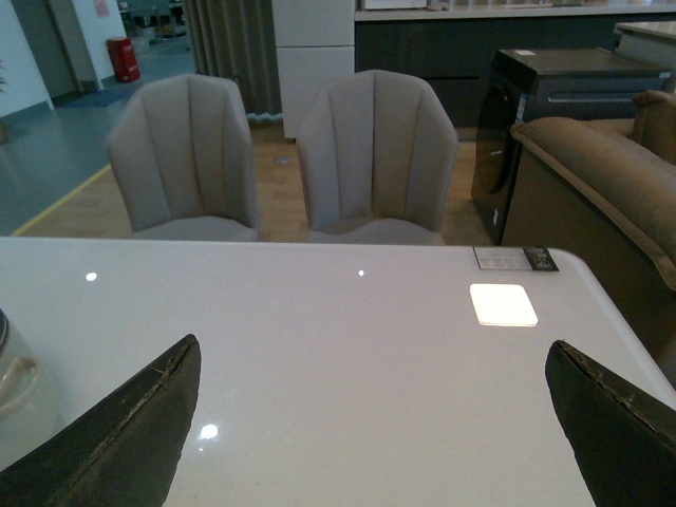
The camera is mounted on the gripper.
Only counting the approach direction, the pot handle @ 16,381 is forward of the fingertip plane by 20 cm.
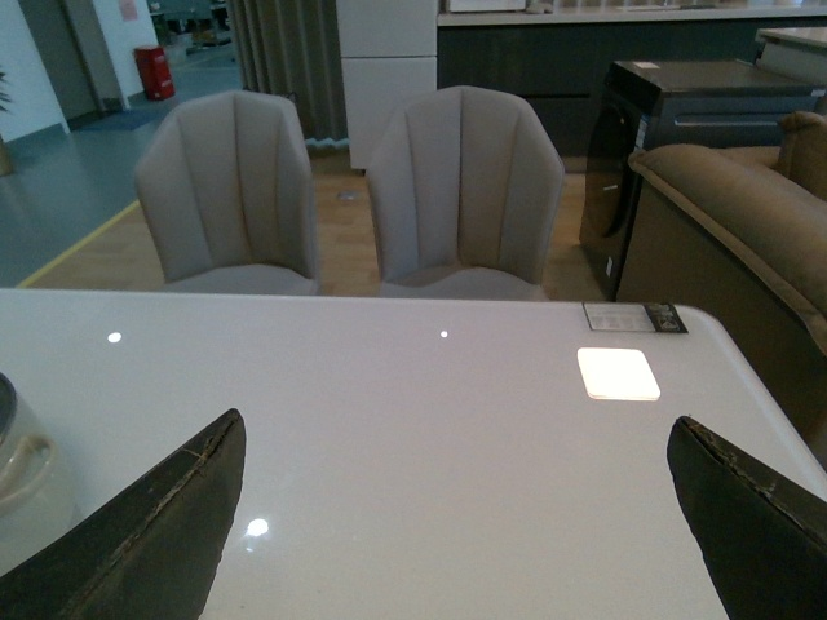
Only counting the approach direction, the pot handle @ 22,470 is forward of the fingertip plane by 20 cm.
